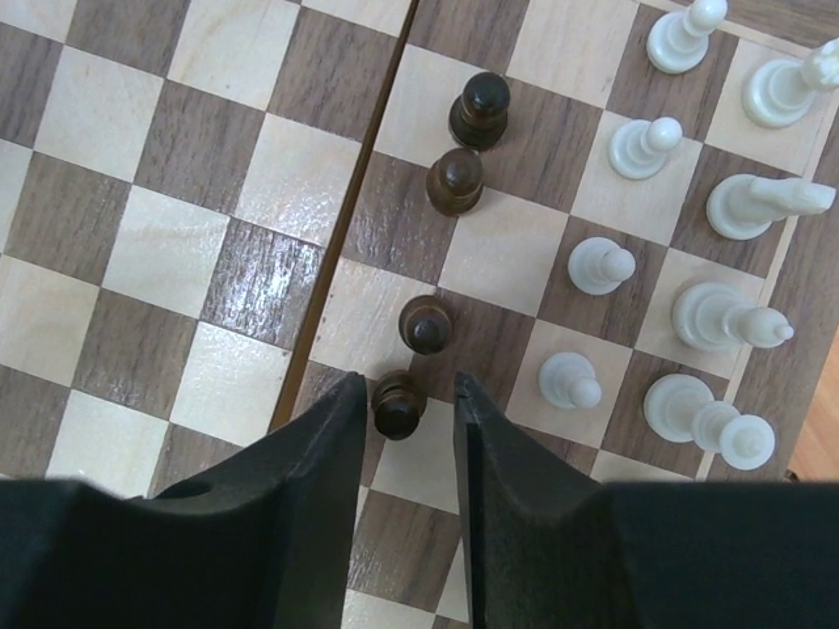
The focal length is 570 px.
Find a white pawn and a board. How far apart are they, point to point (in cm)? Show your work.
White pawn: pixel (643, 140), depth ≈ 14.3 cm
Board: pixel (484, 258), depth ≈ 15.9 cm
Offset across the image ≈ 4.8 cm
Depth offset = 15.9 - 14.3 = 1.6 cm
Straight-line distance = sqrt(offset across the image^2 + depth offset^2) = sqrt(4.8^2 + 1.6^2) = 5.1 cm
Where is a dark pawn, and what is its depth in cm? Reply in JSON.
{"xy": [476, 117], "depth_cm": 13.4}
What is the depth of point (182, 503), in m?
0.065
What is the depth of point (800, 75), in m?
0.145
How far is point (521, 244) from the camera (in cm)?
15.9
